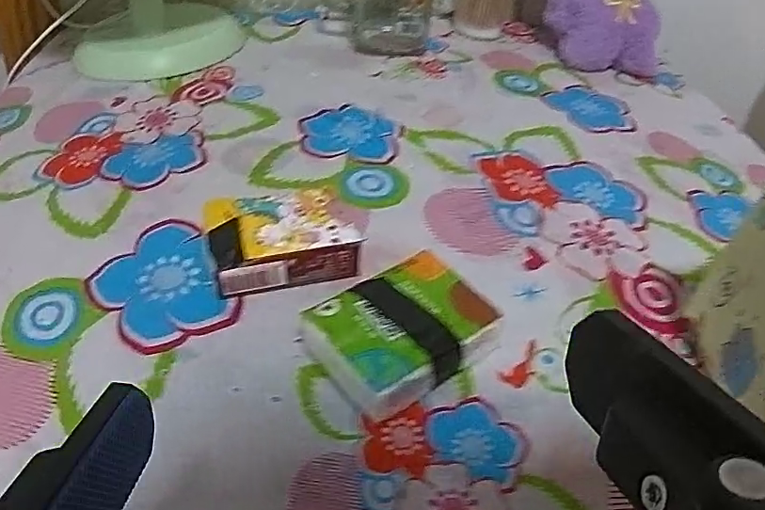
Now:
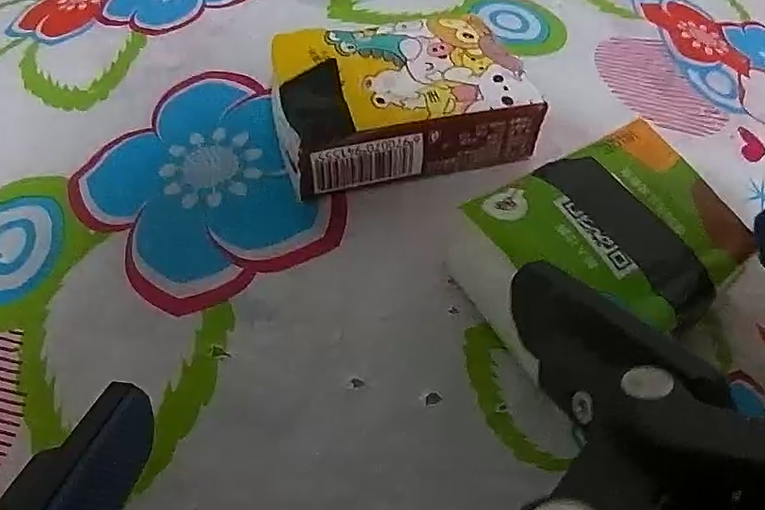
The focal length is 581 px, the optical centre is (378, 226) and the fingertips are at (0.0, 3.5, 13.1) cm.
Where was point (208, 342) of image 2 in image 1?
[161, 369]
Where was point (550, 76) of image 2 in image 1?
[386, 221]
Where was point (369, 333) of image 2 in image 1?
[247, 366]
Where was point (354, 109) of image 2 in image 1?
[245, 247]
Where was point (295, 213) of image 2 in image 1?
[215, 305]
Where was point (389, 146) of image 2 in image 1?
[264, 268]
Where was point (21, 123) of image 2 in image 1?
[50, 242]
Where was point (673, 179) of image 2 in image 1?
[438, 284]
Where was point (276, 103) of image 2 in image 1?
[205, 242]
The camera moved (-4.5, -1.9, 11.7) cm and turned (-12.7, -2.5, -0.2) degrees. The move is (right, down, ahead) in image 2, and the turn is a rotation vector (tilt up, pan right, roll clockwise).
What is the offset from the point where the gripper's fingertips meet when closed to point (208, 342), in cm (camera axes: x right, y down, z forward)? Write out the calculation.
Same point in image 1: (161, 369)
Lens distortion: too large to triangulate
Depth ≈ 13.2 cm
Right of the camera ≈ -4.1 cm
Down from the camera ≈ 2.8 cm
Offset = (right, down, depth) - fingertips = (-4.1, 2.8, 13.2) - (0.0, 3.5, 13.1) = (-4.1, -0.7, 0.1) cm
Would the fingertips close on that exact spot? maybe
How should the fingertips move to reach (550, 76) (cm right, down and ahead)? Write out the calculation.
Same point in image 1: (386, 221)
Lens distortion: too large to triangulate
Depth ≈ 20.5 cm
Right of the camera ≈ 6.4 cm
Down from the camera ≈ -5.6 cm
Offset = (right, down, depth) - fingertips = (6.4, -5.6, 20.5) - (0.0, 3.5, 13.1) = (6.4, -9.1, 7.4) cm
Would the fingertips close on that exact spot? no
